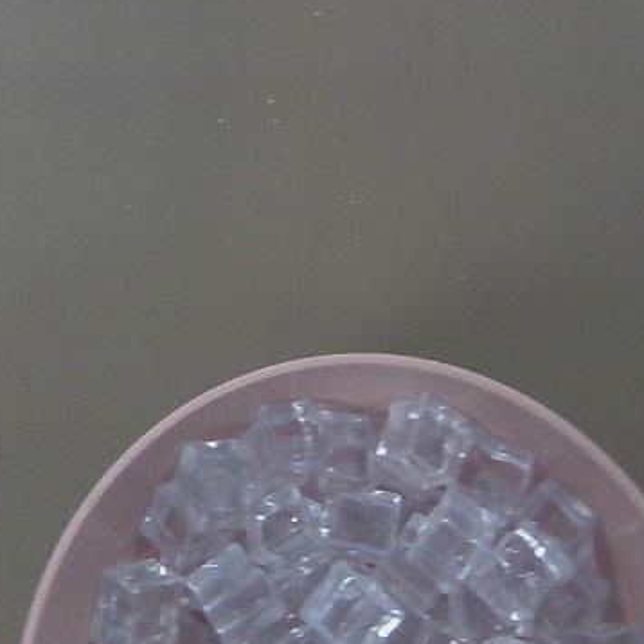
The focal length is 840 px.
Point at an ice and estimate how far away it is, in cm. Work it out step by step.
Location: (137, 605)
Opposite edges: (97, 604), (179, 615)
Apparent size = sqrt((179 - 97)^2 + (615 - 604)^2) = 83 px
Actual size: about 2.6 cm
Distance = focal length * actual size / apparent size = 840 * 2.6 / 83 = 26.3 cm
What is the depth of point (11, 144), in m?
0.393
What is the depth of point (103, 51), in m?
0.402
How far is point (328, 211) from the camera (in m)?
0.373
